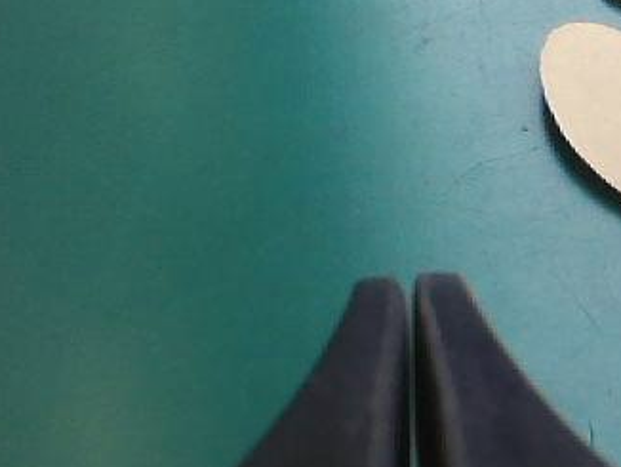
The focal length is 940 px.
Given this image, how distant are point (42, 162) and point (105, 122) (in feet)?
0.10

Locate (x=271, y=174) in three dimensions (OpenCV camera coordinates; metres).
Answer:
(-0.016, -0.024, 0.394)

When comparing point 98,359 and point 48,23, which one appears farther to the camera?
point 48,23

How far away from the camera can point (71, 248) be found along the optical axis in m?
0.39

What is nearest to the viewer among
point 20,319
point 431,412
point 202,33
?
point 431,412

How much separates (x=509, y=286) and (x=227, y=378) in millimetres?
102

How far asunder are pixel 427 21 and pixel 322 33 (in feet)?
0.17

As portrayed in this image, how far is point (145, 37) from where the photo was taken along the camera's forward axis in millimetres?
474

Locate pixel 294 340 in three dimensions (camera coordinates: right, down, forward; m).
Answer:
(-0.005, 0.036, 0.338)

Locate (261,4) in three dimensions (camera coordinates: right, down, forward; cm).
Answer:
(-2.6, -11.7, 47.6)

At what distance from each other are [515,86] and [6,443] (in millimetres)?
238

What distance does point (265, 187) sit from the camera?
15.33 inches

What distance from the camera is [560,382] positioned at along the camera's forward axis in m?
0.31

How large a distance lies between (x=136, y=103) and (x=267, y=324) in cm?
14.8

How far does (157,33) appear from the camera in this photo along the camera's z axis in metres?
0.47

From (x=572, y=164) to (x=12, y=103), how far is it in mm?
262

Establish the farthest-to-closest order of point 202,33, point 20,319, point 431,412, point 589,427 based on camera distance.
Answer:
point 202,33 → point 20,319 → point 589,427 → point 431,412

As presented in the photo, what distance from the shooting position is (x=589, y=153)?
0.37 metres

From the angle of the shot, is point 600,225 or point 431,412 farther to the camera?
point 600,225

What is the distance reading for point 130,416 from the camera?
33.2 centimetres

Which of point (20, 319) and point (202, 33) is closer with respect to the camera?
point (20, 319)

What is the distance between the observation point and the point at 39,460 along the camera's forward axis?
0.33m

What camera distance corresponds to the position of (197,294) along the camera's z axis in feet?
1.18
